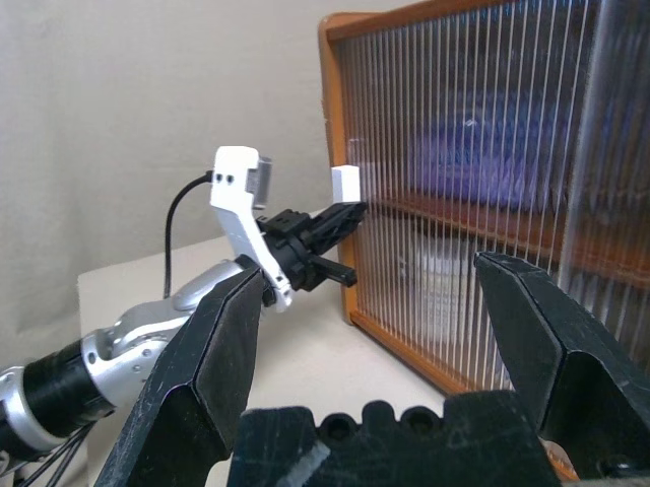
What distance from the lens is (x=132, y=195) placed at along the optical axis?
74.9cm

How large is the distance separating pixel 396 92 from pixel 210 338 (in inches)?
10.93

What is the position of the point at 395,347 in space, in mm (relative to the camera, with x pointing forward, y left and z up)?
(379, -73, -99)

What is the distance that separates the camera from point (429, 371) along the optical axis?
344 mm

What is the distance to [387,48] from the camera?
298 millimetres

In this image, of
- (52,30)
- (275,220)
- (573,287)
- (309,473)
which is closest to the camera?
(309,473)

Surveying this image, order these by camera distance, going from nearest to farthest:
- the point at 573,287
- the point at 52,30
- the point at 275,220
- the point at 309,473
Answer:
the point at 309,473
the point at 573,287
the point at 275,220
the point at 52,30

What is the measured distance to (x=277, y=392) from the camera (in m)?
0.34

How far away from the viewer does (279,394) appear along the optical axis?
1.094 ft

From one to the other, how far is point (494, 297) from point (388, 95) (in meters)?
0.25

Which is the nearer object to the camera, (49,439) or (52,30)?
(49,439)

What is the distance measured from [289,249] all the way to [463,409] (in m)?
0.27

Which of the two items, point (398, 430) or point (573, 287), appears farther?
point (573, 287)

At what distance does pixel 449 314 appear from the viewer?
319 millimetres

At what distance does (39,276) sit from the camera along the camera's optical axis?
70.0 cm

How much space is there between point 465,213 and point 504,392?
0.24m

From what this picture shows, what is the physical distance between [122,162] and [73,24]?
229mm

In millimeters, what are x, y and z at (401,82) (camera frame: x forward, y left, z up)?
(296, -62, 122)

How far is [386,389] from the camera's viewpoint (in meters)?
0.34

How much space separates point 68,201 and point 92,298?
0.27 m

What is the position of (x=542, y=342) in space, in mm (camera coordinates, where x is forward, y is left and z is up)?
(71, -41, -18)

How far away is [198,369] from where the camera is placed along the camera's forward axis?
0.07m
